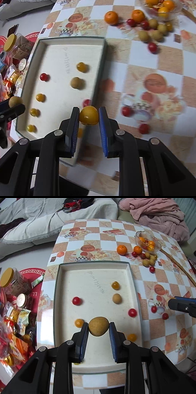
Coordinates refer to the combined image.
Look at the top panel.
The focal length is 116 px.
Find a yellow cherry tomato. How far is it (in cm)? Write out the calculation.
Position in the image: (89, 115)
Edges: (89, 105), (89, 125)
Apparent size = 125 − 105 = 20 px
True size ≈ 2.1 cm
Distance from the camera = focal length × true size / apparent size = 116 × 2.1 / 20 = 12.2 cm
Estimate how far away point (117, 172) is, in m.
0.189
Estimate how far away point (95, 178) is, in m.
0.199
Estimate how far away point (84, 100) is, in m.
0.255
